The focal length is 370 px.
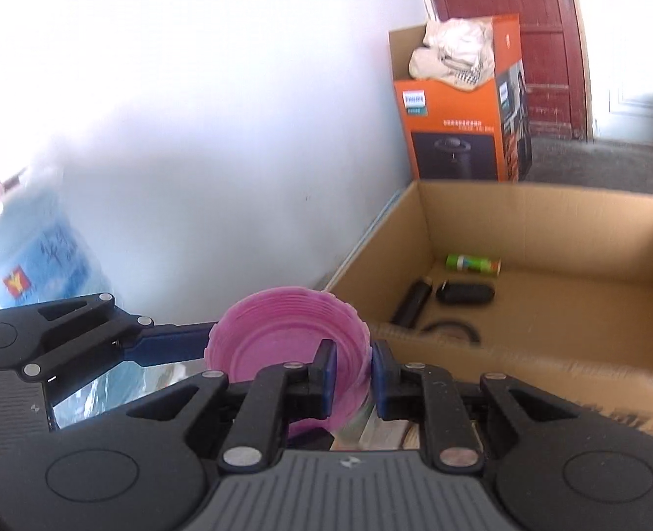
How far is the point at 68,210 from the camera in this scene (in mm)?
621

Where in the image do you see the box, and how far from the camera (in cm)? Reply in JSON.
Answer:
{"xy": [557, 277], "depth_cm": 35.9}

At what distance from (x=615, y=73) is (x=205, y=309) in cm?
207.0

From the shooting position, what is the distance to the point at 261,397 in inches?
3.18

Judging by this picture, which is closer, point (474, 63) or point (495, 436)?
point (495, 436)

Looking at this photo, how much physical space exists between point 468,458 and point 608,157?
1.944m

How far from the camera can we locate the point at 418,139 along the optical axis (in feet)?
4.587

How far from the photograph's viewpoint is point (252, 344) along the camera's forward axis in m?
0.158

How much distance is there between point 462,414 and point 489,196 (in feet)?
1.107

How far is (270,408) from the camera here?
0.075 meters

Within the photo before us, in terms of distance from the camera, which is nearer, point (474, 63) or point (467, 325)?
point (467, 325)

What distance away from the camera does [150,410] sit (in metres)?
0.073

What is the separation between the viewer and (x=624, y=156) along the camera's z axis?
131.1cm

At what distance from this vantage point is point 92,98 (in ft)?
1.997

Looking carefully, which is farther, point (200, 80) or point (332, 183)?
point (332, 183)

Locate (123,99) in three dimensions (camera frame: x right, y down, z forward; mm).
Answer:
(-455, -364, 666)

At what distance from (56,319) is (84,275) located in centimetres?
44.1

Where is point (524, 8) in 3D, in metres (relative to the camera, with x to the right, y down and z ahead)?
(0.970, -1.306, 1.314)
